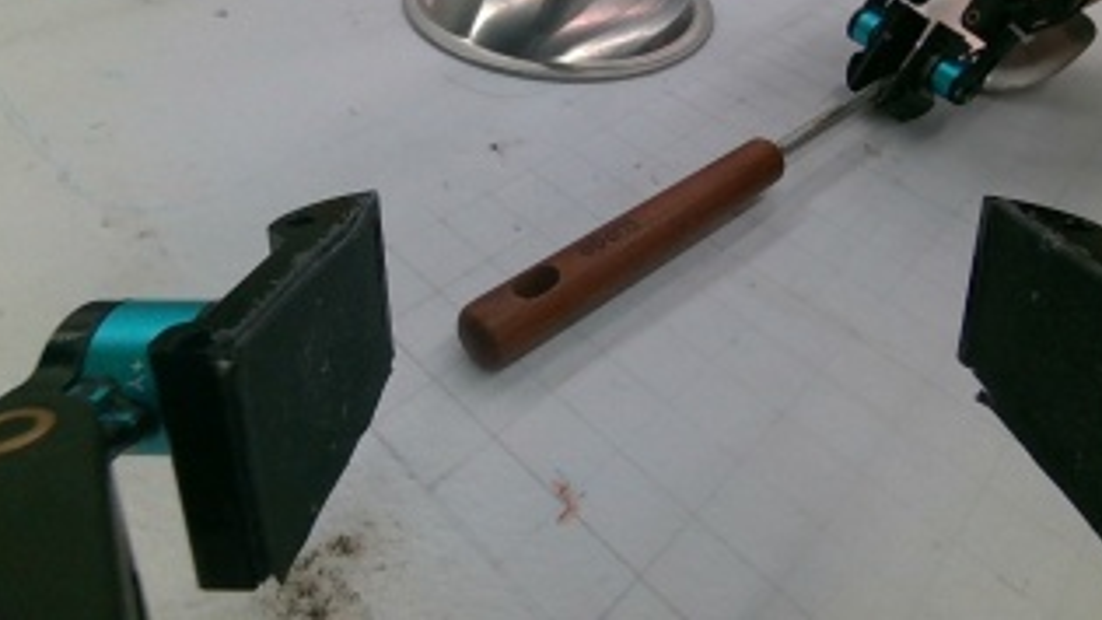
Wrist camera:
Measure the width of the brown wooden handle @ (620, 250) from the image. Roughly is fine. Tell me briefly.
About 0.02 m across.
